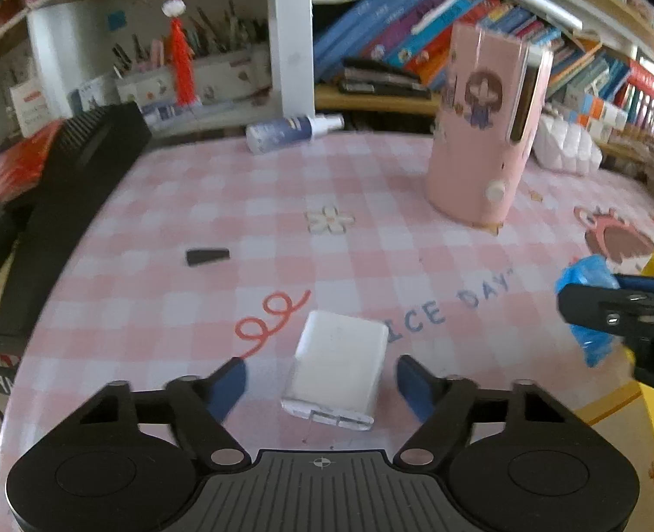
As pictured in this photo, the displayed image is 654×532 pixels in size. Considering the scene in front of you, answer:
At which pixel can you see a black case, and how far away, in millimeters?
[76, 193], 250 millimeters

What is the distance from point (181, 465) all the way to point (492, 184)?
26.3 cm

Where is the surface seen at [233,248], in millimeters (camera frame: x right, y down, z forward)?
(-71, -14, 239)

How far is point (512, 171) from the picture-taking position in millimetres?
221

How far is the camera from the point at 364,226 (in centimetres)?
25.6

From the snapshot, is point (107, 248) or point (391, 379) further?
point (107, 248)

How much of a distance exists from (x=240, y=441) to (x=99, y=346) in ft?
0.394

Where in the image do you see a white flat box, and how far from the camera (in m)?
(337, 368), 0.145 m

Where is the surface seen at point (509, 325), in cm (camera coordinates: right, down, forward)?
(12.2, 3.8, 19.0)

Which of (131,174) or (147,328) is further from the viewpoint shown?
(131,174)

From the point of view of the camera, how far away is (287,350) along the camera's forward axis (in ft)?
0.588

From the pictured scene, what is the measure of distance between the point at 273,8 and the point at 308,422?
40.3 cm

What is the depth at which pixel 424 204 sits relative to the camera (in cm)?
28.1

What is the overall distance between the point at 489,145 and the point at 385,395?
189 mm

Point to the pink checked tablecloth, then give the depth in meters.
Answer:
(235, 201), 0.282 meters

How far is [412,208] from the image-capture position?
27.6 cm

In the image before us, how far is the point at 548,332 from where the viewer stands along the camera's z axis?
0.185 meters

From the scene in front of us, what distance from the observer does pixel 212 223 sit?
0.260 metres

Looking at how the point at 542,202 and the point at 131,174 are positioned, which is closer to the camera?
the point at 542,202

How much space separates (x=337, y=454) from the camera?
0.197 ft
